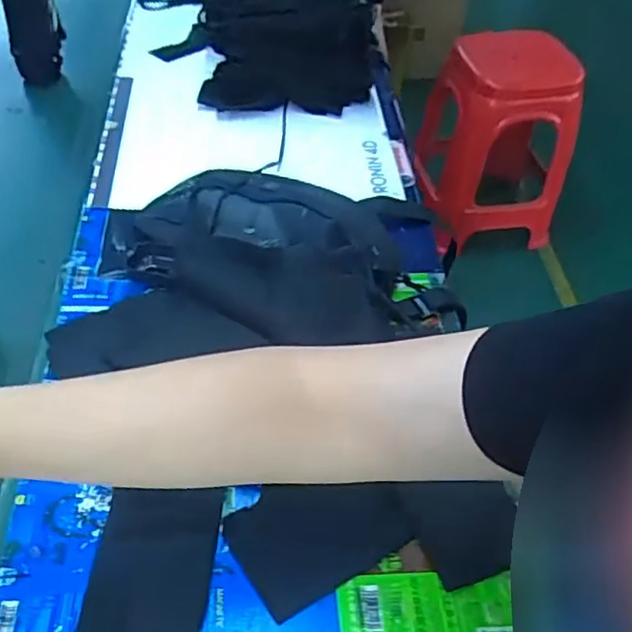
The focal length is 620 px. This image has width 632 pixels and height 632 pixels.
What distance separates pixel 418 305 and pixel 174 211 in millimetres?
274

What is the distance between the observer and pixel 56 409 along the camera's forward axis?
0.312 m

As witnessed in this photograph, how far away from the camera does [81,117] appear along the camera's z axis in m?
0.945

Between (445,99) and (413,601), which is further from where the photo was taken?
(445,99)

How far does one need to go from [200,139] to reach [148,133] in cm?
8.8

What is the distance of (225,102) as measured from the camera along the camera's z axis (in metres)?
0.895

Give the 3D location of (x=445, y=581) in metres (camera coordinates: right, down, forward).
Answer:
(0.092, 0.188, 0.424)

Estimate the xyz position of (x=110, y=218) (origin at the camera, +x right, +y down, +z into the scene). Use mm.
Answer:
(-222, -101, 678)

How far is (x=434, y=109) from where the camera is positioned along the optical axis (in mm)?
1638

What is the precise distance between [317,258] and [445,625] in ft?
1.069

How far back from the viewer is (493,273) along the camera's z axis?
176.9 cm

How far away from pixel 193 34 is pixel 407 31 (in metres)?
1.313

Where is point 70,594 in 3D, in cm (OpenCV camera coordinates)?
(-17.1, 19.3, 39.7)

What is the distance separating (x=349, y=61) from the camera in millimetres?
866

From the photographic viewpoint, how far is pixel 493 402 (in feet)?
1.009

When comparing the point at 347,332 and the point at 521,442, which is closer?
the point at 521,442

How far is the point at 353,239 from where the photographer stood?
1.967ft

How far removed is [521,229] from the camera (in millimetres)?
1688

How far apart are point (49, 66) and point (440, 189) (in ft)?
3.533

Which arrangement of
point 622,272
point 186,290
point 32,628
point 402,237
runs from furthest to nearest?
point 622,272
point 402,237
point 186,290
point 32,628

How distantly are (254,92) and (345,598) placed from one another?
69.9 cm

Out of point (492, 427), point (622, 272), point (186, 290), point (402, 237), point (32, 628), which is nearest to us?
point (492, 427)

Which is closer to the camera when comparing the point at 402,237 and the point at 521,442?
the point at 521,442
